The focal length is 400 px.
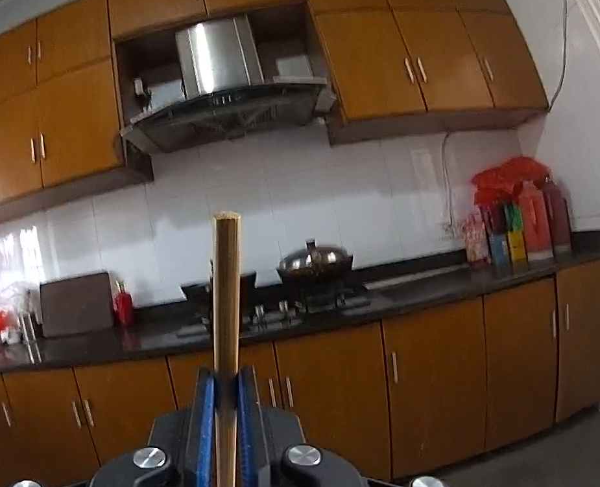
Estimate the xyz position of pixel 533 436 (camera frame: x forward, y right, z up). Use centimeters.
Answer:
(147.1, 113.1, -83.4)

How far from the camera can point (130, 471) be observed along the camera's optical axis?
0.065 metres

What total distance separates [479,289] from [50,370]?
1.677 metres

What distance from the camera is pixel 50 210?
1.877 m

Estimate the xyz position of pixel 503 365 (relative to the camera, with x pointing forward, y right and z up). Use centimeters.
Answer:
(140.0, 82.9, -45.5)

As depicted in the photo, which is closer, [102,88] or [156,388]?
[156,388]

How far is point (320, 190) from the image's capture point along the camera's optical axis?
196.8 centimetres

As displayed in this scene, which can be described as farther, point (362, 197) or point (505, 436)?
point (362, 197)

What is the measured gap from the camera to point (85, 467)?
127.8cm

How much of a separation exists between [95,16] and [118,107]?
56.3 cm

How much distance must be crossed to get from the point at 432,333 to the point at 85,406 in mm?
1344

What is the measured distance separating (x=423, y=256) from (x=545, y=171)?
828mm

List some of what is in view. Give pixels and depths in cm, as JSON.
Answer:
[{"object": "darker wooden chopstick", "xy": [226, 311], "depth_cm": 10.4}]

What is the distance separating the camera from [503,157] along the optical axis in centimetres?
203.7

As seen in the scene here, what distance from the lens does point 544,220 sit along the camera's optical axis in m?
1.620

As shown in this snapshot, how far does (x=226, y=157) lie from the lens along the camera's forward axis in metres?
1.946

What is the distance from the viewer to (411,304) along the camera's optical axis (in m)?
1.380

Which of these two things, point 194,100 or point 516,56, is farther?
point 516,56
